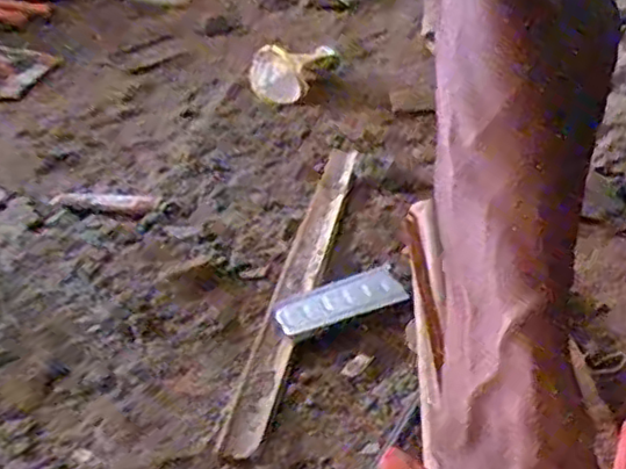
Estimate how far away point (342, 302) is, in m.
0.564
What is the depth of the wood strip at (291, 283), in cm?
61.5
